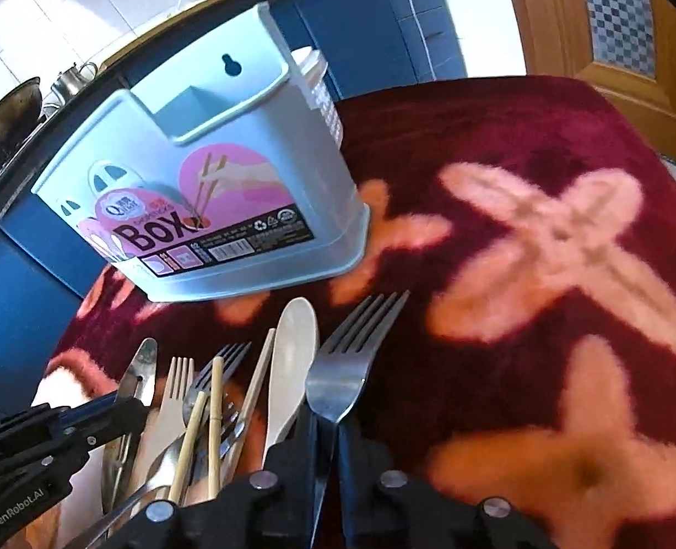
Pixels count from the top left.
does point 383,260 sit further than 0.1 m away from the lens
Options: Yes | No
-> Yes
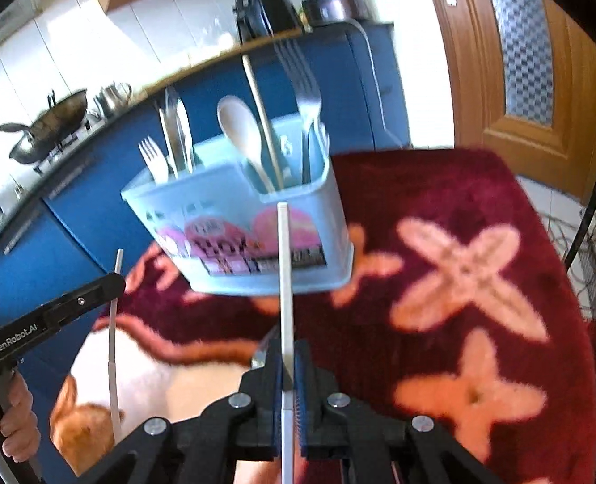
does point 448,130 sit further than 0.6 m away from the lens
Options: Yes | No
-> Yes
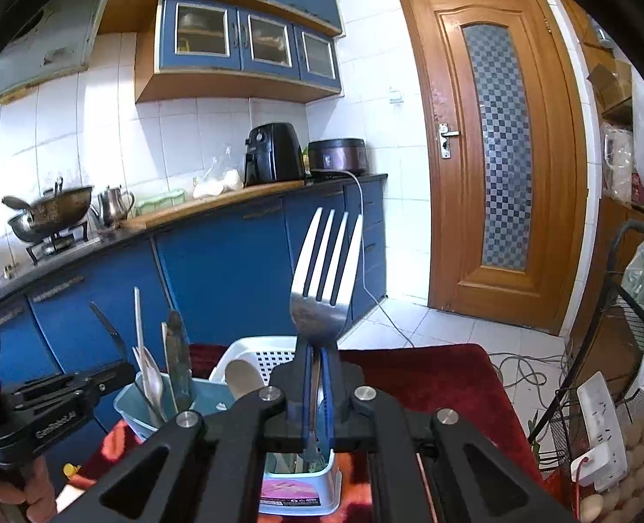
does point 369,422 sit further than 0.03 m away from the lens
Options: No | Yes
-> Yes
